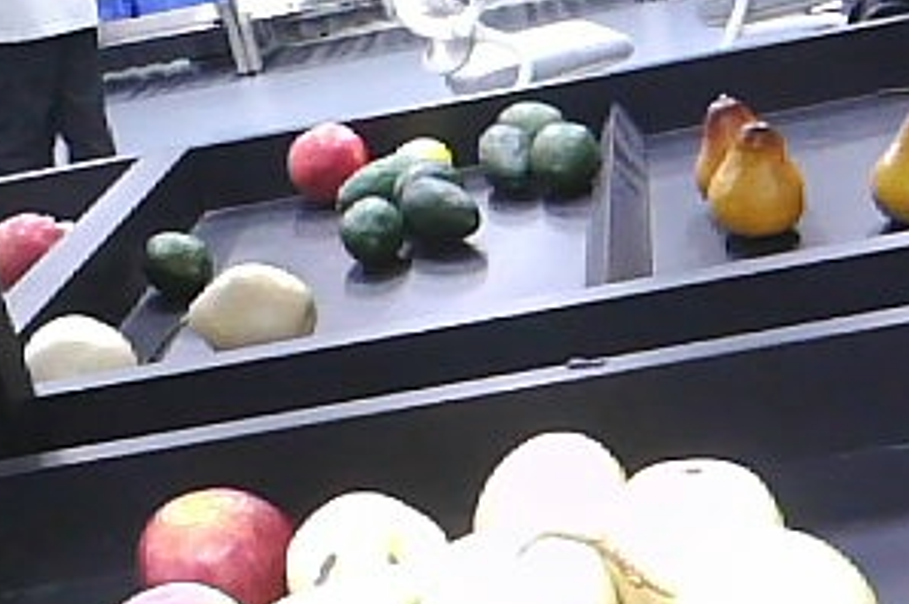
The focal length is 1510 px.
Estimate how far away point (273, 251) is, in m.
1.39
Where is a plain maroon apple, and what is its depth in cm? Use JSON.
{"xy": [330, 151], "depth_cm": 149.7}
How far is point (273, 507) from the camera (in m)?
0.76
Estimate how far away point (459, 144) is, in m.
1.56
